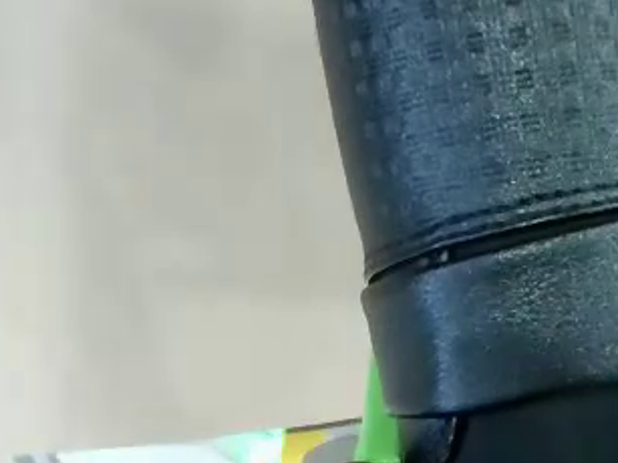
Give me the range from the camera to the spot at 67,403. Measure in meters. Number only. 0.433
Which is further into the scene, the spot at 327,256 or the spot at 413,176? spot at 327,256
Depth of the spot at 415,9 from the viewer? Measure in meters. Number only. 0.089
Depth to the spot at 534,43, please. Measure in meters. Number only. 0.083
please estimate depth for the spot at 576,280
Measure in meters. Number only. 0.082
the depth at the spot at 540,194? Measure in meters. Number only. 0.084
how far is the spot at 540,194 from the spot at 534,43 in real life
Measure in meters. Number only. 0.018
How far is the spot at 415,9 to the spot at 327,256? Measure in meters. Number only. 0.265
